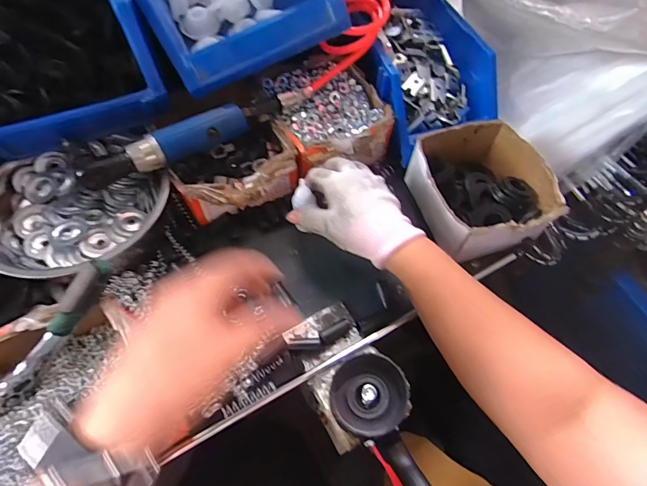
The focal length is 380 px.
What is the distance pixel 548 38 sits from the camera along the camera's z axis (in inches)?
17.46

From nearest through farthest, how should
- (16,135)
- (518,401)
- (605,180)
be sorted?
(518,401) → (16,135) → (605,180)

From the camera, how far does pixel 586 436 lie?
281mm

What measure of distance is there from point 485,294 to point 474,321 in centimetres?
3.0

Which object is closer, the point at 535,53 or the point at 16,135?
the point at 16,135

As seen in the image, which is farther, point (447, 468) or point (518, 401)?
point (447, 468)

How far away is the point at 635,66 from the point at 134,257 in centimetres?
60.7

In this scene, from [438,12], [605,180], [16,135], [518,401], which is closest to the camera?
[518,401]

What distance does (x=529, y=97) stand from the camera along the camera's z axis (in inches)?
19.81

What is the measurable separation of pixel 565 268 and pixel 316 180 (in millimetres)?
399

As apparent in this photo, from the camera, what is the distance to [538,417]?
1.005 feet

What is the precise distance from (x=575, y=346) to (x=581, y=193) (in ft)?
0.80

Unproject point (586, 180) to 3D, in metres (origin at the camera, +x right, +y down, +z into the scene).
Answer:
(0.346, -0.082, 0.483)

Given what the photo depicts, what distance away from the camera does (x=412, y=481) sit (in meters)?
0.30

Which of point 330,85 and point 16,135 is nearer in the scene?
point 16,135

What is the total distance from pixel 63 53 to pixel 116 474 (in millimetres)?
456

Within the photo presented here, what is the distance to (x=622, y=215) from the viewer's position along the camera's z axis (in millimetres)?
426

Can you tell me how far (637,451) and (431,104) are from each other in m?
0.42

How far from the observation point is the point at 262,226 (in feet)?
1.51

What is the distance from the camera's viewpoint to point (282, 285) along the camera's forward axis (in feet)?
1.39

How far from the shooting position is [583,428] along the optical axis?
28.3 centimetres

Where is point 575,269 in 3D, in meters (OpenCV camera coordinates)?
(0.360, 0.038, 0.525)

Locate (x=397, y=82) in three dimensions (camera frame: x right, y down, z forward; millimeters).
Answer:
(90, -195, 453)
